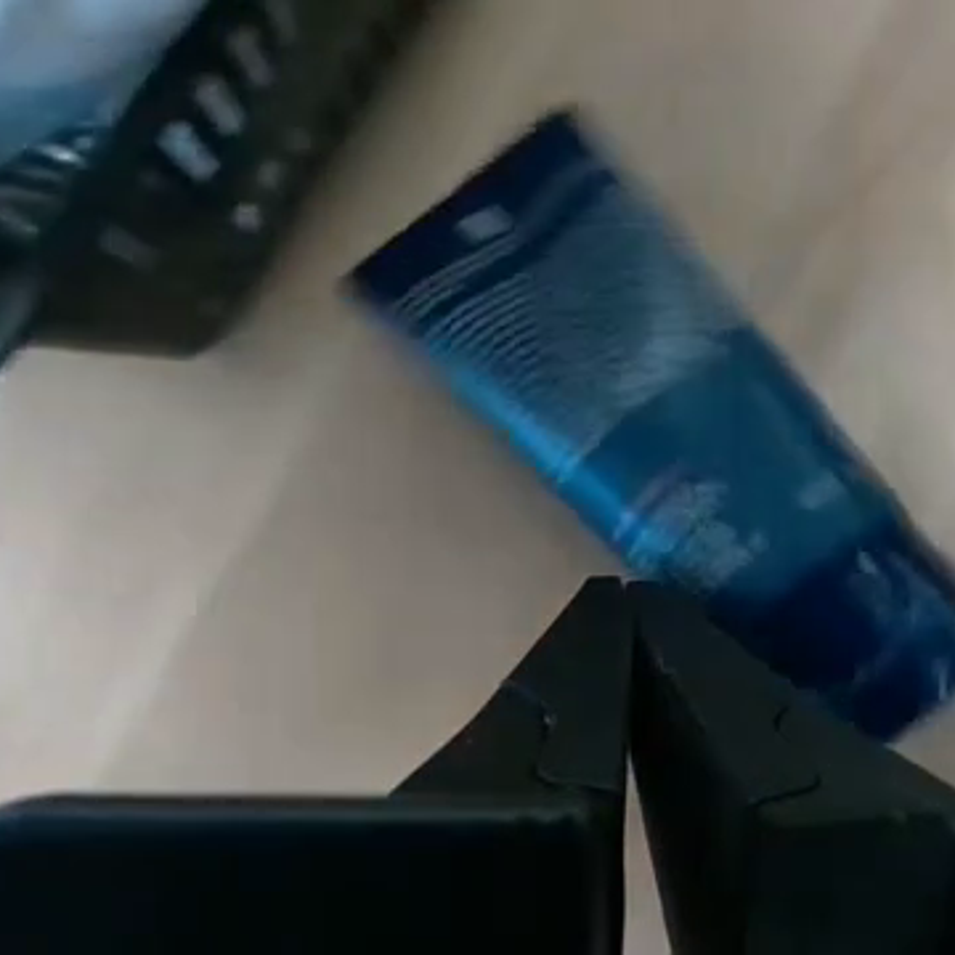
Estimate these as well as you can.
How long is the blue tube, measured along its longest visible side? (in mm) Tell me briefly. 97 millimetres or so.
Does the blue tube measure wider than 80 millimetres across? No.
